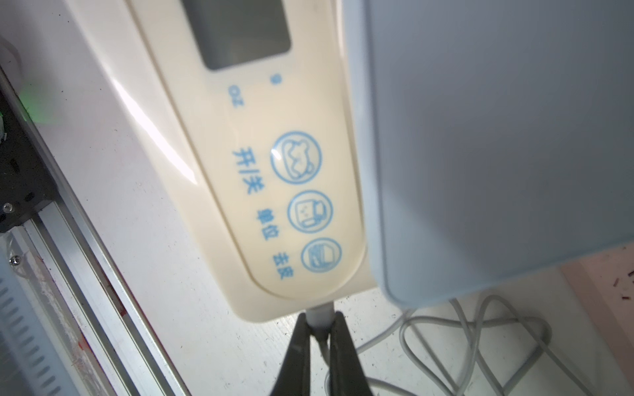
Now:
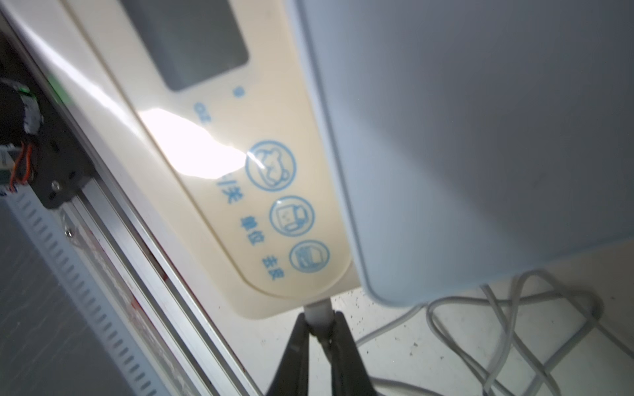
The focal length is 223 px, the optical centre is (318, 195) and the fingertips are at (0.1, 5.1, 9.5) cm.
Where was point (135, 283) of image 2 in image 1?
[86, 319]
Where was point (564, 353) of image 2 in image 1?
[520, 377]
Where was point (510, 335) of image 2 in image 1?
[474, 354]
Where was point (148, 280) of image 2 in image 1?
[102, 316]
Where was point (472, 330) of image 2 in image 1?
[441, 349]
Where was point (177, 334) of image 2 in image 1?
[128, 377]
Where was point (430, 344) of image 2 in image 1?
[403, 361]
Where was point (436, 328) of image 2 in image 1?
[408, 347]
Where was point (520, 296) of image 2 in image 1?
[483, 320]
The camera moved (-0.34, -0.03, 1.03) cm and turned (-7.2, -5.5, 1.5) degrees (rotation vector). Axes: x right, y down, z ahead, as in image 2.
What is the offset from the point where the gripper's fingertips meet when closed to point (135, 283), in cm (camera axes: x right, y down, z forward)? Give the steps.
In image 1: (86, 319)
Lens distortion: small
Corrected for the turn = (86, 319) rotated by (7.2, 5.5, -1.5) degrees = (140, 281)
Parallax in x = 140 - 135 = 5 px, too small to triangulate
Estimated depth ≈ 25.1 cm
Right of the camera ≈ -20.7 cm
Down from the camera ≈ 9.3 cm
From the fingertips = (right, down, depth) - fingertips = (-20.7, 9.3, 25.1) - (0.1, 5.1, 9.5) = (-20.8, 4.2, 15.6) cm
Between the fingers? no
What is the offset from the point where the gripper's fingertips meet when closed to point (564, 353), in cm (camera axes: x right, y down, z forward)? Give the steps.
In image 1: (520, 377)
Lens distortion: small, but non-square pixels can throw off triangulation
Estimated depth ≈ 18.8 cm
Right of the camera ≈ 20.8 cm
Down from the camera ≈ 12.5 cm
From the fingertips = (right, down, depth) - fingertips = (20.8, 12.5, 18.8) - (0.1, 5.1, 9.5) = (20.7, 7.4, 9.3) cm
Between the fingers? no
